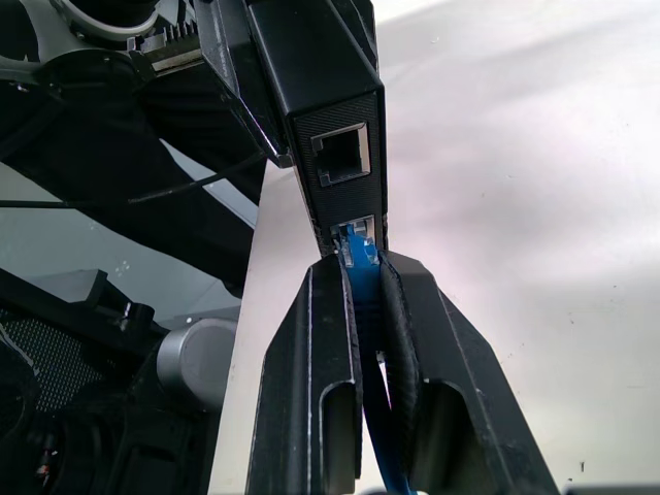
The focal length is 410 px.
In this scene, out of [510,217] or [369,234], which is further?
[510,217]

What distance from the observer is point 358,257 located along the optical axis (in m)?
0.088

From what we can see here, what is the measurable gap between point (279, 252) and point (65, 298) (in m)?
0.526

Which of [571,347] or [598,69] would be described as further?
[598,69]

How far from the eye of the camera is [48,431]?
282mm

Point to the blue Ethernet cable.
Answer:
[360, 259]

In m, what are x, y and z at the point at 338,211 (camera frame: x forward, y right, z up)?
(0.093, 0.003, 0.008)

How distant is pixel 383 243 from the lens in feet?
0.315

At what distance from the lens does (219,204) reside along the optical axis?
2.806 feet

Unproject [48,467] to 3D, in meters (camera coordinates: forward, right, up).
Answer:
(0.279, -0.191, -0.153)

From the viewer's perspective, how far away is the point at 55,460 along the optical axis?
0.928 ft

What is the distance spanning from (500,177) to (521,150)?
2.3 centimetres

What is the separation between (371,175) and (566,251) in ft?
0.497

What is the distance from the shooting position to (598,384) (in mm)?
159

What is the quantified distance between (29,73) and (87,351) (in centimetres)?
41.6

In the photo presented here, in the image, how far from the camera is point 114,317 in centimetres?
62.3

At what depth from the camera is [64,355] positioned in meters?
0.489

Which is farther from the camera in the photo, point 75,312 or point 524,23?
point 75,312
